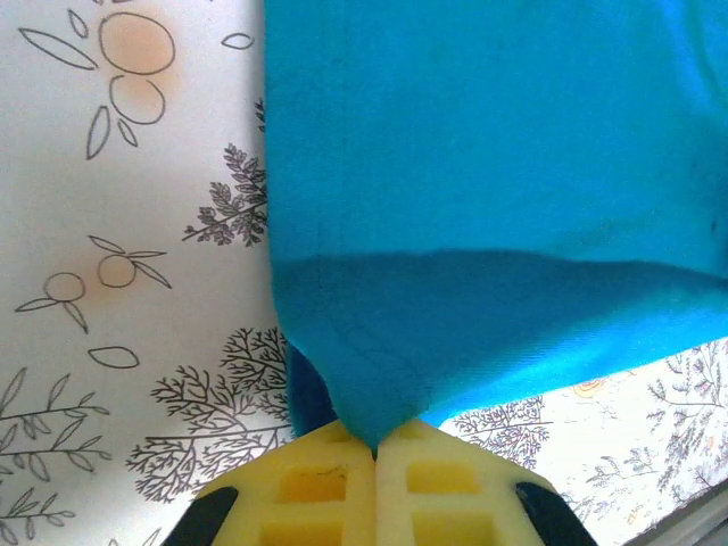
I want to know how far the t-shirt at <478, 171> is from the camera.
13.1 cm.
Estimate how far the t-shirt at <478, 171> lies from the spot at pixel <628, 452> in the physical scene.
18.3 cm.
Does the spot at pixel <158, 220> lie farther from the camera than the spot at pixel <628, 452>?
No.
